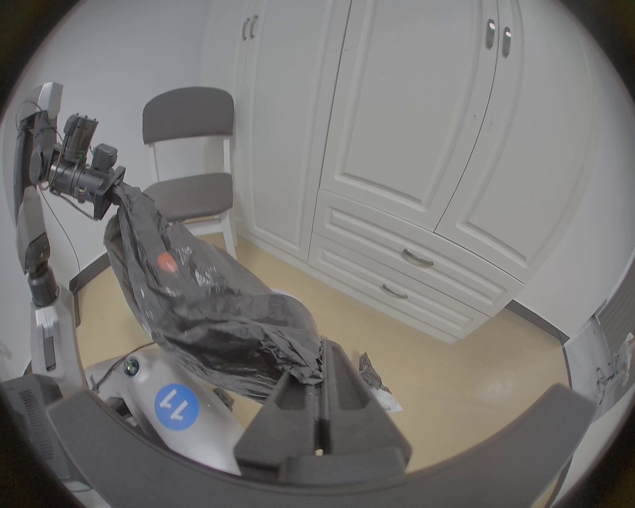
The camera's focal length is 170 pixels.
closest to cam between the spot at x=460, y=301 and the spot at x=320, y=305? Format: JSON
Answer: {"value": "spot at x=460, y=301"}
Out of the spot at x=316, y=127 and the spot at x=383, y=319, which one is the farther away? Format: JSON
Answer: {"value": "spot at x=383, y=319"}
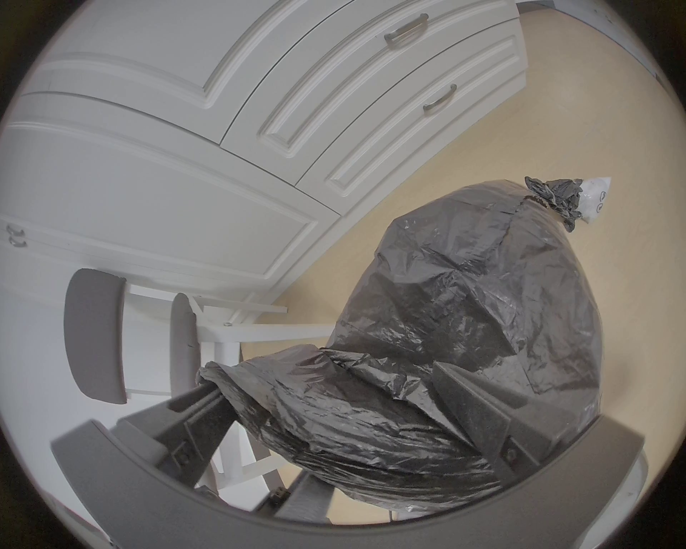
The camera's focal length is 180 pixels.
closest to cam between the spot at x=200, y=132 and the spot at x=342, y=211? Format: JSON
Answer: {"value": "spot at x=200, y=132"}
Out of the spot at x=222, y=354 and the spot at x=242, y=203, which one is the farther away? Format: JSON
Answer: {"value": "spot at x=242, y=203"}
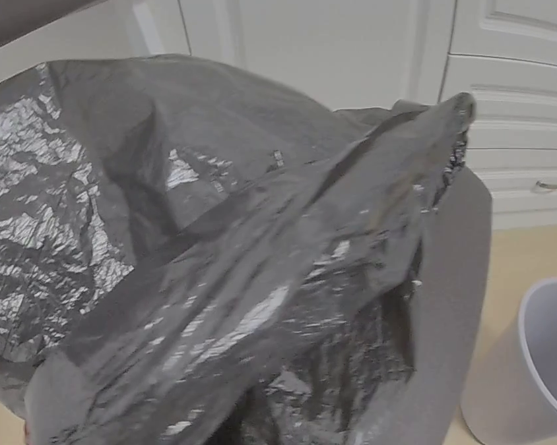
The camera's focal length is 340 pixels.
closest to cam between the spot at x=390, y=324 and the spot at x=37, y=243? Format: JSON
Answer: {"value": "spot at x=37, y=243"}
Out of the spot at x=67, y=24 and the spot at x=447, y=230, which one is the farther away? Format: JSON
Answer: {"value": "spot at x=67, y=24"}
